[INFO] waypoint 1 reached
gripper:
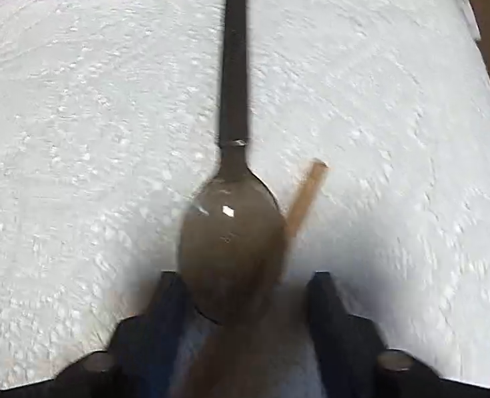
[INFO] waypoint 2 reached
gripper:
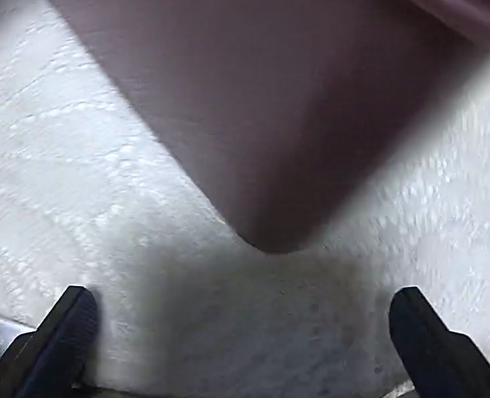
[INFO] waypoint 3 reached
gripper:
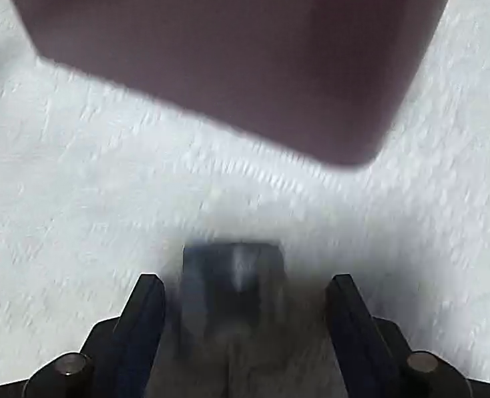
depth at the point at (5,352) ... 4.4 in
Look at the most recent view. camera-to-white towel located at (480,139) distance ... 5.8 in
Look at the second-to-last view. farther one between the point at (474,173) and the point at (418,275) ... The point at (474,173)
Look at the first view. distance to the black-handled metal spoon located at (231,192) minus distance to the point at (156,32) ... -1.8 in
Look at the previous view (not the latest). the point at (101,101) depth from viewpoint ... 5.8 in
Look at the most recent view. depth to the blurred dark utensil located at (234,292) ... 4.7 in
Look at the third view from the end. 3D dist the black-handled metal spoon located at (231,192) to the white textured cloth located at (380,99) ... 3.1 in
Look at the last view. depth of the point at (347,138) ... 5.2 in
